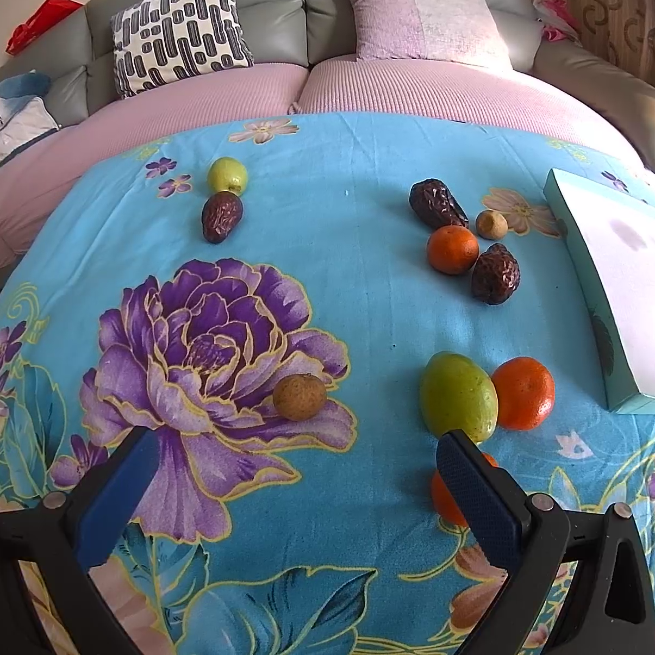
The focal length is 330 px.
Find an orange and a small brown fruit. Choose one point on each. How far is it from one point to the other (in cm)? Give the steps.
Orange: at (523, 384), depth: about 13.7 cm
Small brown fruit: at (300, 395), depth: about 15.7 cm
Offset across the image: about 11.1 cm
Depth offset = 15.7 - 13.7 = 2.0 cm
Straight-line distance = sqrt(offset across the image^2 + depth offset^2) = sqrt(11.1^2 + 2.0^2) = 11.3 cm
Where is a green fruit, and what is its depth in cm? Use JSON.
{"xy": [457, 393], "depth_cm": 13.9}
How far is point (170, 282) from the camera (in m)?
0.237
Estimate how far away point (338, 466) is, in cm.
15.3
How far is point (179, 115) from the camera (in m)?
0.487
